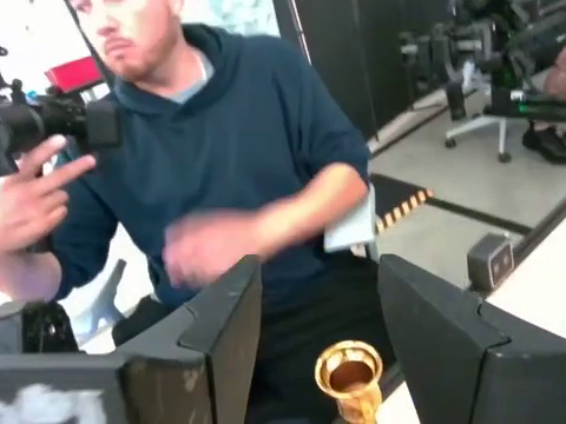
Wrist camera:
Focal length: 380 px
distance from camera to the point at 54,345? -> 41.5 cm
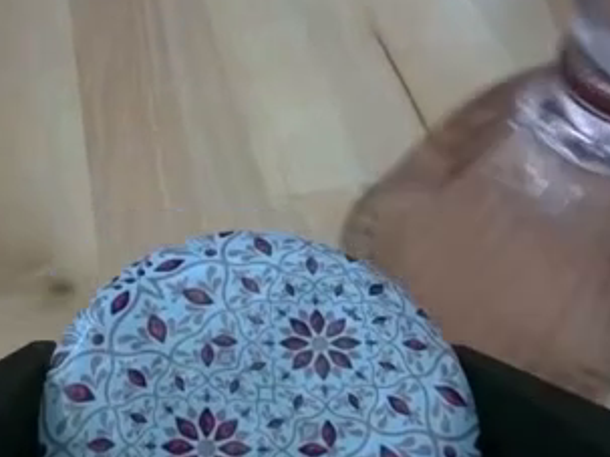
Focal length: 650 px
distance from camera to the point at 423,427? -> 8.7 cm
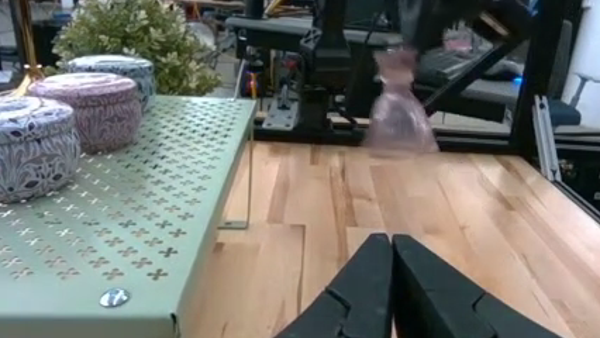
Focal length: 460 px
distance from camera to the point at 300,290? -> 34.1 cm
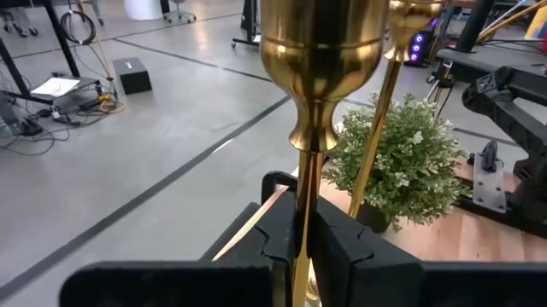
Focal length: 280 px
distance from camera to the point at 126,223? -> 150.8 cm
